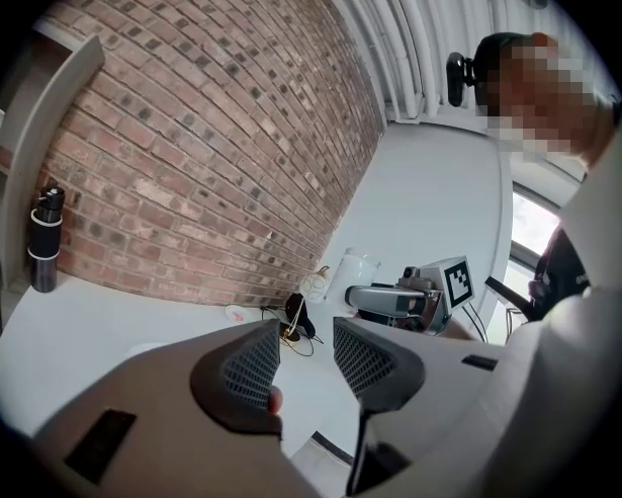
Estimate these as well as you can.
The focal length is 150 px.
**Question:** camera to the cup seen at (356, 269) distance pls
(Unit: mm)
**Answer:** 195

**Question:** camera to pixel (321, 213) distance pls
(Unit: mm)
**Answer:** 930

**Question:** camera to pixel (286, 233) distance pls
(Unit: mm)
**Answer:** 778

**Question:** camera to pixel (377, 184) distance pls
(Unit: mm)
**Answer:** 1112

